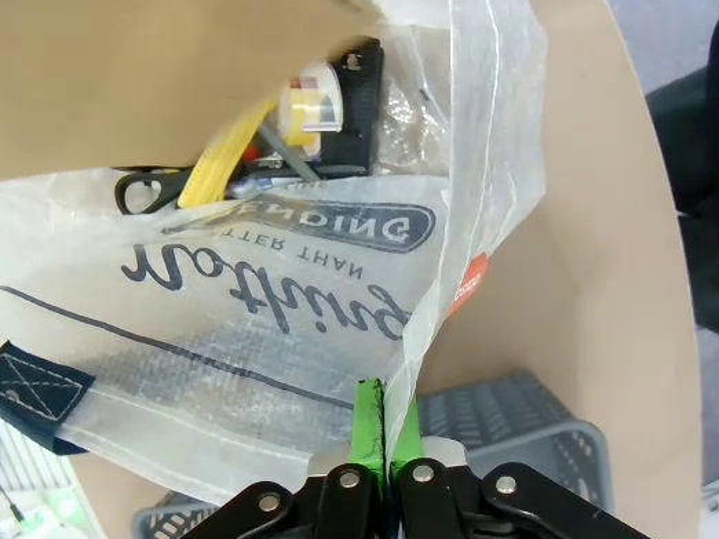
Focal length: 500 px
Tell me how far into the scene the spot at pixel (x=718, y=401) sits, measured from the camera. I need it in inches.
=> Approximately 48.0 in.
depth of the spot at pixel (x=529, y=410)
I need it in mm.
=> It's roughly 288 mm from the lens.
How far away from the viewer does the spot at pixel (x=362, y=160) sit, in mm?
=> 326 mm, roughly.
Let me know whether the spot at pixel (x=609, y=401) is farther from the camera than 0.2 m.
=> yes
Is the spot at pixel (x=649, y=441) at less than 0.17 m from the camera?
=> no
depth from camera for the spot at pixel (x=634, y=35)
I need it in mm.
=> Estimated at 1118 mm.
